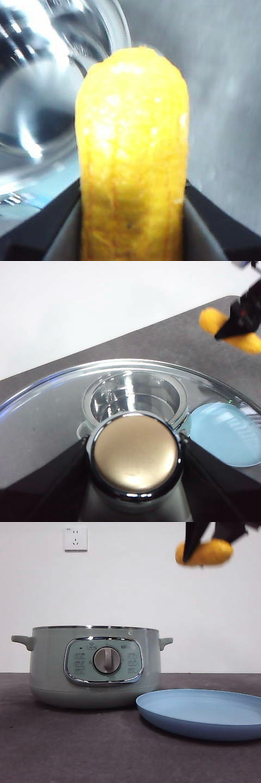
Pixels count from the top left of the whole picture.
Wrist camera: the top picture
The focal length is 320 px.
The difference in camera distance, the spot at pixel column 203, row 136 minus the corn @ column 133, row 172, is twenty-nine centimetres.
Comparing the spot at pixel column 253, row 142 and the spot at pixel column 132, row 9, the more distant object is the spot at pixel column 132, row 9.
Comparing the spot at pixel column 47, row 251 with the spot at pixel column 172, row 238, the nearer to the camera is the spot at pixel column 47, row 251.
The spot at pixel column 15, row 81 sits thirty-eight centimetres from the camera.
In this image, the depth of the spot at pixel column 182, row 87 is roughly ten centimetres.
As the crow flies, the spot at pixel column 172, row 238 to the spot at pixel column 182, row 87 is five centimetres.
